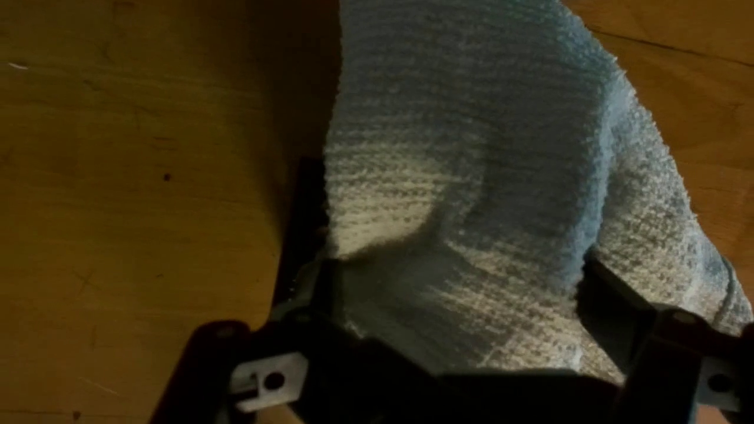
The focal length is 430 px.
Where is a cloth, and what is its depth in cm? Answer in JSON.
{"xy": [501, 165], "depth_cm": 14.3}
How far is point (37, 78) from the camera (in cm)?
25.6
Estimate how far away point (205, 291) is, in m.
0.29
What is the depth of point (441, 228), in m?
0.15
